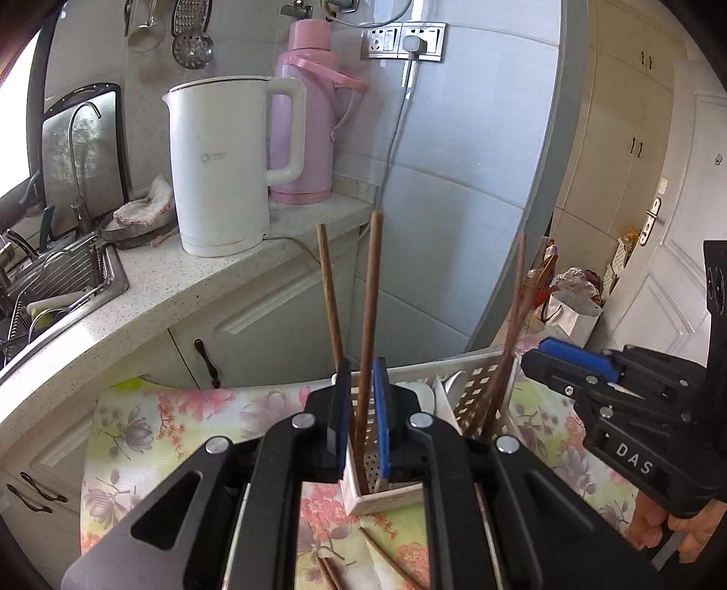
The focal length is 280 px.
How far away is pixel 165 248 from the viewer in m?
0.370

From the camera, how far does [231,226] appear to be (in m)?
0.347

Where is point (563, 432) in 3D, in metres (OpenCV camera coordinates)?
(0.287, 0.191, 0.289)

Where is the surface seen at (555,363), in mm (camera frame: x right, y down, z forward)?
(106, 35, 125)

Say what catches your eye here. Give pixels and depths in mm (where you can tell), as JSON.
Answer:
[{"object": "floral tablecloth", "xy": [136, 435]}, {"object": "white electric kettle", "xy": [218, 168], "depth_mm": 290}, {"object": "pink thermos", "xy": [309, 121]}, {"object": "white perforated utensil holder", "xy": [383, 497], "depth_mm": 122}, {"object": "brown chopstick", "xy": [369, 318]}]

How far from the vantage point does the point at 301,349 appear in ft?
2.105

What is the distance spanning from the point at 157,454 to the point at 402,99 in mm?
658

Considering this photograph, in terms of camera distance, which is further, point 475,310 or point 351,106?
point 475,310

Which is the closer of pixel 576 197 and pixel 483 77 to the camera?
pixel 483 77

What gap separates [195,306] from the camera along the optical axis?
0.322 meters

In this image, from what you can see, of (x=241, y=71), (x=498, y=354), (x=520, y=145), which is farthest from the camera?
(x=241, y=71)

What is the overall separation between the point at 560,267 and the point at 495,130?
2024mm

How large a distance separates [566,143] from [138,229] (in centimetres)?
85.3

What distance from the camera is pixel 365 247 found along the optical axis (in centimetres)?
64.3

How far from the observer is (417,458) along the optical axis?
0.070 meters

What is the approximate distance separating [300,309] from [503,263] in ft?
1.345

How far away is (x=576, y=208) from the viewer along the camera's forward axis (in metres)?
1.559

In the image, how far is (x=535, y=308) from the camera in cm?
158.6
